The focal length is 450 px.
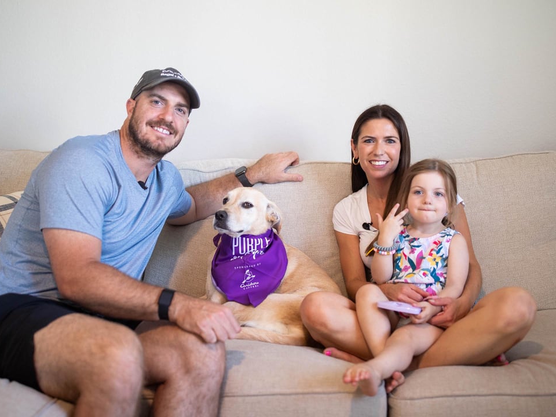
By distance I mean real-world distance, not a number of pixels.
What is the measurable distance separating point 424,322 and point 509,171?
1.01 metres

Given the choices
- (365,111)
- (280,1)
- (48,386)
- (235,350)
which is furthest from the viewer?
(280,1)

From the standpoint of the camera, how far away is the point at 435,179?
1.76m

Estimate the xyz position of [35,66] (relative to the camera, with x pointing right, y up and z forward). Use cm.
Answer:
(-147, 86, 269)

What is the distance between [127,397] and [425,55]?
227 centimetres

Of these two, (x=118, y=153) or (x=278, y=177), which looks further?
(x=278, y=177)

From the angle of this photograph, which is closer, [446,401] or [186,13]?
[446,401]

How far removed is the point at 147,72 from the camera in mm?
1855

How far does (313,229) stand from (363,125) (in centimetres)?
54

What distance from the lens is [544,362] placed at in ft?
4.98

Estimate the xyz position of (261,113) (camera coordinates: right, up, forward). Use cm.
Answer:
(-10, 56, 265)

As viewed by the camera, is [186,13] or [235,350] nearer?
[235,350]

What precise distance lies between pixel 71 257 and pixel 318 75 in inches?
68.3

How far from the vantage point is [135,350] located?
123cm

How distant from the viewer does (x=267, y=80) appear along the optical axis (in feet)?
8.58

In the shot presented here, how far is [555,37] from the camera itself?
2.51 meters

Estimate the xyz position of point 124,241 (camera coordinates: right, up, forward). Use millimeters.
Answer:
(-586, -125, 1706)

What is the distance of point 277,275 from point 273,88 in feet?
3.96

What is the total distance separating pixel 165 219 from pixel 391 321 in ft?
3.38

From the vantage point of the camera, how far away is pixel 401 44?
8.33ft

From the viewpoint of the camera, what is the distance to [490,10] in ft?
8.17

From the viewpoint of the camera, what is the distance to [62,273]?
1.42 meters

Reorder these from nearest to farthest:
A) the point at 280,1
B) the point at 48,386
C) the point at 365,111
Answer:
1. the point at 48,386
2. the point at 365,111
3. the point at 280,1
